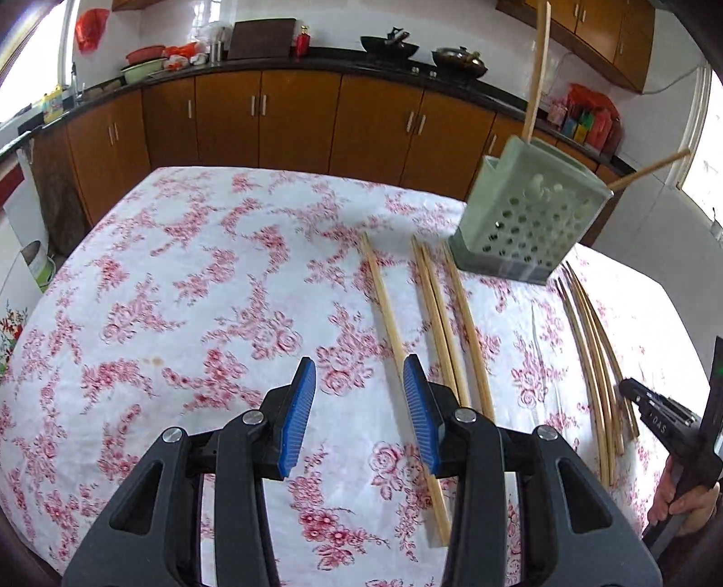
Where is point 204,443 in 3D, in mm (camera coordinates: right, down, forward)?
(-50, 48, 70)

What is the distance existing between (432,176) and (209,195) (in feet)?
4.133

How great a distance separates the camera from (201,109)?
3.282ft

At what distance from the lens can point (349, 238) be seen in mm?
262

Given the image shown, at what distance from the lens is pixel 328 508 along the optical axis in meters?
0.113

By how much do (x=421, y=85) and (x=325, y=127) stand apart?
1.598 ft

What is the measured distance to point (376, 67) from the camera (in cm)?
99.8

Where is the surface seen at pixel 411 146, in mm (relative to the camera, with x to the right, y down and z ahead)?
(239, -704, 1192)

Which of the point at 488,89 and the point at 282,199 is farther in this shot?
the point at 488,89

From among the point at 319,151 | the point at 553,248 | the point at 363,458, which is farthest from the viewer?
the point at 319,151

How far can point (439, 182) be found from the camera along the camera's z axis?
1.332 m

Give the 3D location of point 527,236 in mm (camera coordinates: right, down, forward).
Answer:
(156, -54, 227)

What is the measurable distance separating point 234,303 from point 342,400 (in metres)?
0.103

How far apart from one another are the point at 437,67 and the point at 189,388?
1.659m

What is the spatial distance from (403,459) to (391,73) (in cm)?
131.5

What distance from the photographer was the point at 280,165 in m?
1.280

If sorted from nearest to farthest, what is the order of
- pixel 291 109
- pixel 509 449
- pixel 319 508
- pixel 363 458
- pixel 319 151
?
pixel 509 449 → pixel 319 508 → pixel 363 458 → pixel 291 109 → pixel 319 151

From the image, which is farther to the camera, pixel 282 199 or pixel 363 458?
pixel 282 199

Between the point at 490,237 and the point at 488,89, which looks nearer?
the point at 490,237

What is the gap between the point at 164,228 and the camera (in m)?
0.228

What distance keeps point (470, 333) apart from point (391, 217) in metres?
0.156

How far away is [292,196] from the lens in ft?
0.957

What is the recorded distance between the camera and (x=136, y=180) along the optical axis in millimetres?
1109
